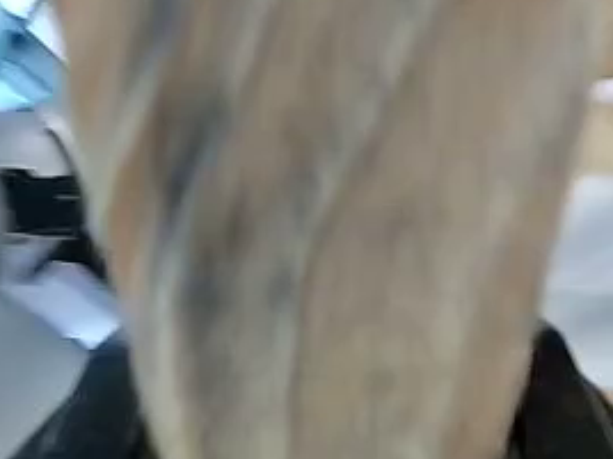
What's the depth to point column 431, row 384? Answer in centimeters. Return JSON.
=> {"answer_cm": 5.8}
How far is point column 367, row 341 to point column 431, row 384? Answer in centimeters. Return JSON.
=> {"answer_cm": 0.7}
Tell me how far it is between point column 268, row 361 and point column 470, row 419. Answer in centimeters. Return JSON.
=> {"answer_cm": 1.8}
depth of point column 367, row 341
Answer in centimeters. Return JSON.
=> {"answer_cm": 5.8}
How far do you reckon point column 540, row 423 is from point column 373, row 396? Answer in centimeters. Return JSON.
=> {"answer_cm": 1.5}
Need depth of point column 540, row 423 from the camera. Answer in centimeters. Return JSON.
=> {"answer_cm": 6.0}
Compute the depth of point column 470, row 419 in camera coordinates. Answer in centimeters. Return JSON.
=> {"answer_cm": 6.0}
